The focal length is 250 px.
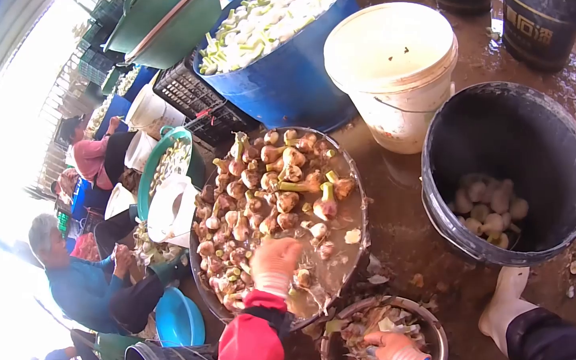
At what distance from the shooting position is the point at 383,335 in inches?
15.41

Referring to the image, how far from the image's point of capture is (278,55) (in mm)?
579

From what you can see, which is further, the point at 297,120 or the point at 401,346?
the point at 297,120

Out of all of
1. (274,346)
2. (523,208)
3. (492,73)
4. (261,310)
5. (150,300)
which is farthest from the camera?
(150,300)

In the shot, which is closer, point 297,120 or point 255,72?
point 255,72

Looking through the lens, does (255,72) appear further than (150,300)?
No

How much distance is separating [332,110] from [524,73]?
2.609ft

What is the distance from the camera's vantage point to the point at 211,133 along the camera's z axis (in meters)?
1.30

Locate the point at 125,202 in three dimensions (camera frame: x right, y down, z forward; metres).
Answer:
(-1.072, 0.140, 1.349)

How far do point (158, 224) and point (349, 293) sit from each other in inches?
31.86

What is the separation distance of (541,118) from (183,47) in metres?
1.13

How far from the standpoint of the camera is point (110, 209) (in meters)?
1.40

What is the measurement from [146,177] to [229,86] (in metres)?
1.04

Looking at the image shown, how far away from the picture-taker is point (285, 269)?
1.467 feet

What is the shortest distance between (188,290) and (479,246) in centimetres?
119.8

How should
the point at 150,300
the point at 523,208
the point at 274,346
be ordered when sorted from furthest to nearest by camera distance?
1. the point at 150,300
2. the point at 523,208
3. the point at 274,346

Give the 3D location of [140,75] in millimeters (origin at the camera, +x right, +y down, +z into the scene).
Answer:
(-1977, -1309, 2580)

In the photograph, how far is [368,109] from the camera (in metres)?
0.57

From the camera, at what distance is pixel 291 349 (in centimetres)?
68.2

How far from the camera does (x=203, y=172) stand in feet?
4.46

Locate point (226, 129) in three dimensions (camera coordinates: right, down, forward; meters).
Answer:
(-0.301, -0.238, 1.148)

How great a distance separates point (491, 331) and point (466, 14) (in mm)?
1245

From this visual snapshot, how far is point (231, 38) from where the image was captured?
29.62 inches
